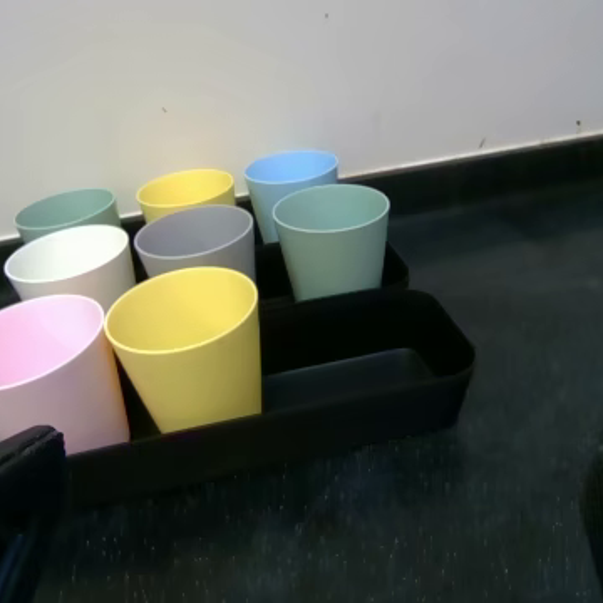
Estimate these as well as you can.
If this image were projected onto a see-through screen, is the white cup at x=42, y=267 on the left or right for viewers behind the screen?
right
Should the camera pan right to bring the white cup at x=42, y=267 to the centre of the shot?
no
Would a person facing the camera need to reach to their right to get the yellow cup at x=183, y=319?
yes
